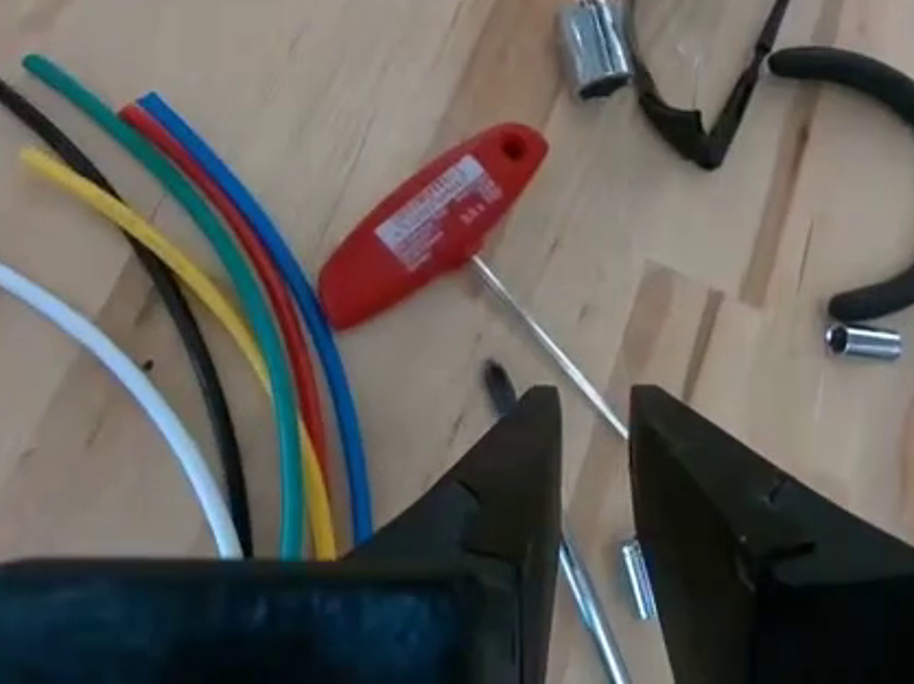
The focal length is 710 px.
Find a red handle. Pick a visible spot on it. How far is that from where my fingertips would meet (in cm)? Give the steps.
Where the fingertips would meet: at (604, 420), depth ≈ 11.0 cm
Red handle: at (418, 234), depth ≈ 18.5 cm
Ahead = object depth - fingertip depth = 18.5 - 11.0 = 7.5 cm
Right of the fingertips ≈ -4.1 cm
Down from the fingertips ≈ -3.5 cm
Distance = √(ahead² + right² + down²) = √(7.5² + (-4.1)² + (-3.5)²) = 9.2 cm
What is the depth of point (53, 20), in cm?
18.4
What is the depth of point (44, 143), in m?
0.177
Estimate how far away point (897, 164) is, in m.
0.256
